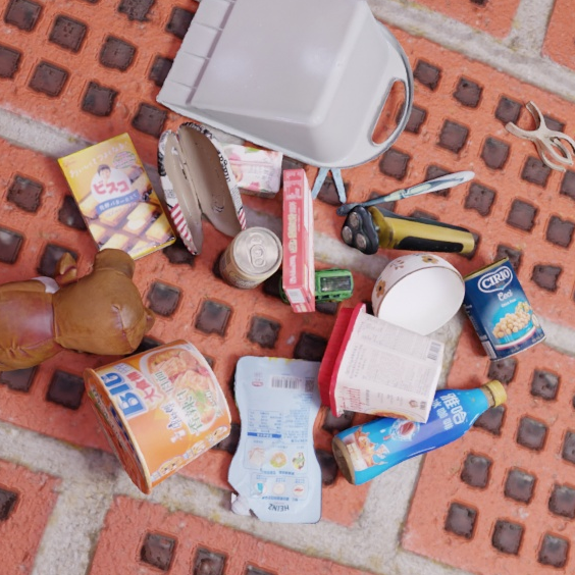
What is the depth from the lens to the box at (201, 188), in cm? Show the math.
Opposite edges: (187, 122), (227, 236)
Real size across the line of sight ≈ 13.6 cm
Apparent size = √((227 − 187)² + (236 − 122)²) = 121 px
Focal length ≈ 940 px
Distance = focal length × real size ÷ apparent size = 940 × 13.6 ÷ 121 = 105.7 cm
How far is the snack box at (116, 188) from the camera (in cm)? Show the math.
Opposite edges: (90, 145), (141, 258)
Real size across the line of sight ≈ 14.3 cm
Apparent size = √((141 − 90)² + (258 − 145)²) = 124 px
Distance = focal length × real size ÷ apparent size = 940 × 14.3 ÷ 124 = 108.4 cm
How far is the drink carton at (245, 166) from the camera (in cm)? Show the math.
Opposite edges: (225, 156), (282, 156)
Real size across the line of sight ≈ 6.8 cm
Apparent size = 282 − 225 = 57 px
Distance = focal length × real size ÷ apparent size = 940 × 6.8 ÷ 57 = 112.1 cm
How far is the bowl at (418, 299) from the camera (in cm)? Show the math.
Opposite edges: (371, 294), (464, 294)
Real size across the line of sight ≈ 11.2 cm
Apparent size = 464 − 371 = 93 px
Distance = focal length × real size ÷ apparent size = 940 × 11.2 ÷ 93 = 113.2 cm
